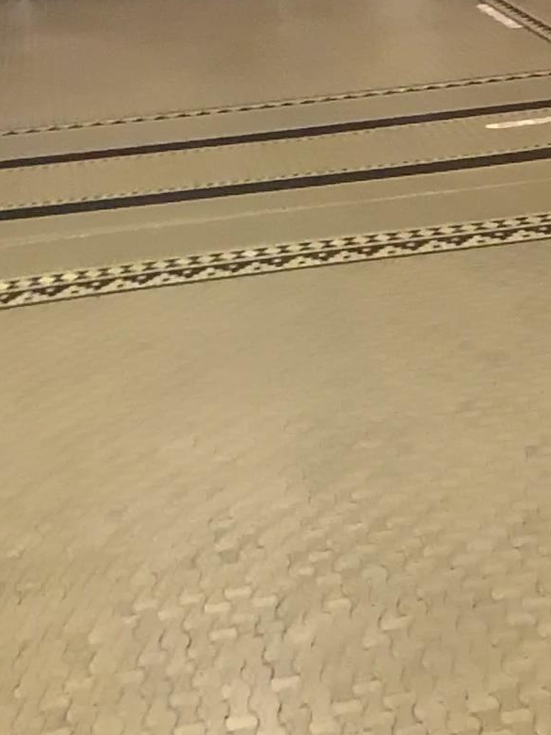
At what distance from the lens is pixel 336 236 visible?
13.7 feet

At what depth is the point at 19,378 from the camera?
136 inches

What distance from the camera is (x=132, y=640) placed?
7.99 ft

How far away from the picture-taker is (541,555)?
2591mm

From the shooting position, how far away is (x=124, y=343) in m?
3.61

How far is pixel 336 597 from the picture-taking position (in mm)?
2509

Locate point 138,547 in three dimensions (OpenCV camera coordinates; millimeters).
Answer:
(-246, 326, 2704)

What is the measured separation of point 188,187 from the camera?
4703 millimetres

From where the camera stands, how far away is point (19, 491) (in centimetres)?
294

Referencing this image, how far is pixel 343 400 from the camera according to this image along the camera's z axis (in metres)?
3.22
